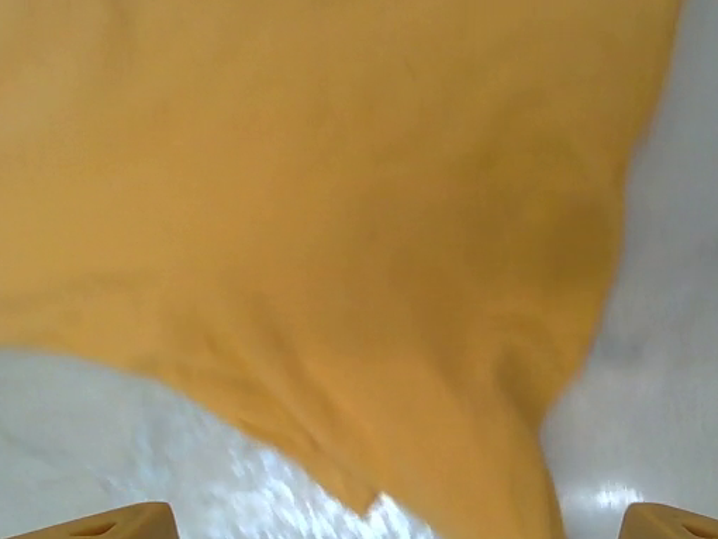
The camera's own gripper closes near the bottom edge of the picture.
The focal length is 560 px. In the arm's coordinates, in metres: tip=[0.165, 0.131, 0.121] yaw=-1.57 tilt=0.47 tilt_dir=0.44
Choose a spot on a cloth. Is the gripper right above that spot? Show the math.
Cloth: pixel (330, 214)
Going straight down, the gripper lands at: (461, 415)
Offset right in the picture ≈ -0.048 m
Offset up in the picture ≈ 0.071 m
Picture right, in the arm's axes = (cos(yaw), sin(yaw)) = (cos(-1.57), sin(-1.57)) = (0.001, -1.000)
Picture up, in the arm's axes = (-sin(yaw), cos(yaw)) = (1.000, 0.001)
Move = offset right × picture right + offset up × picture up = -0.048 × (0.001, -1.000) + 0.071 × (1.000, 0.001) = (0.071, 0.048) m
Goal = tip + move = (0.165, 0.131) + (0.071, 0.048) = (0.236, 0.179) m
Distance to move = √(0.071² + 0.048²) = 0.086 m
Lined up (within 0.02 m)? 0.086 ≥ 0.02, so no
